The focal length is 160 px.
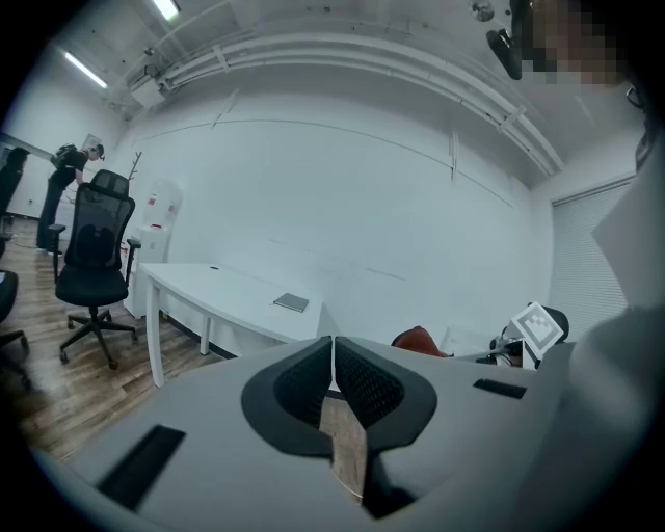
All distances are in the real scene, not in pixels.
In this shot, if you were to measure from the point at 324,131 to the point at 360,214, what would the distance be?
847 mm

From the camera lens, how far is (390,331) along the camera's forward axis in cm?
110.5

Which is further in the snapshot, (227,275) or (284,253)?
(284,253)

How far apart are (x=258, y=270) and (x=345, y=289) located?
2.176 feet

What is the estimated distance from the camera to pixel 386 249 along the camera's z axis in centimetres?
111.6

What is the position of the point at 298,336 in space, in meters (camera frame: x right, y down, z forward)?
(-0.117, 0.246, 0.505)

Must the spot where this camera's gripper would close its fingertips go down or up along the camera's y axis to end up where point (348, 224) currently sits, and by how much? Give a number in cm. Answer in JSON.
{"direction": "up", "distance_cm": 34.3}

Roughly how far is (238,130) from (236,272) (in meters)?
1.43

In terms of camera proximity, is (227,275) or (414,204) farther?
(414,204)

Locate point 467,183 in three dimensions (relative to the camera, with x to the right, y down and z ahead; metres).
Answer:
(1.281, -0.777, 1.127)

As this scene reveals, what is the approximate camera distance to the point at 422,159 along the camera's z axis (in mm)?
1129

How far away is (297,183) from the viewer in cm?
112.6

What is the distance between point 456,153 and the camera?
112.6 cm

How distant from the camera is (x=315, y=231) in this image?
1.12 m

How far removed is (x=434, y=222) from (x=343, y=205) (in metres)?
0.75

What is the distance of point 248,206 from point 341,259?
84.7 centimetres

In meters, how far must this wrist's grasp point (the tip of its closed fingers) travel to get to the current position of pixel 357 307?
1.04

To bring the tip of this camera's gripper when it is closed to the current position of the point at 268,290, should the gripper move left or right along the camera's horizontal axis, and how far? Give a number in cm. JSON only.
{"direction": "left", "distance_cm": 41.0}

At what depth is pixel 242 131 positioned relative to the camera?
114.2 cm

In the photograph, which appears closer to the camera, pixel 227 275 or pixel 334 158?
pixel 227 275

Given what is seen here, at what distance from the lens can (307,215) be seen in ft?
3.68

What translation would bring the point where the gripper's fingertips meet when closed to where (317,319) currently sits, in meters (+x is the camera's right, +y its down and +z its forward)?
(-0.081, 0.207, 0.606)

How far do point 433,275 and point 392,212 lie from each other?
1.956 ft

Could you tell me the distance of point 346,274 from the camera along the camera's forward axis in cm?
111.2

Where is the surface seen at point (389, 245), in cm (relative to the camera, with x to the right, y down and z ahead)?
(41.6, -14.0, 111.7)
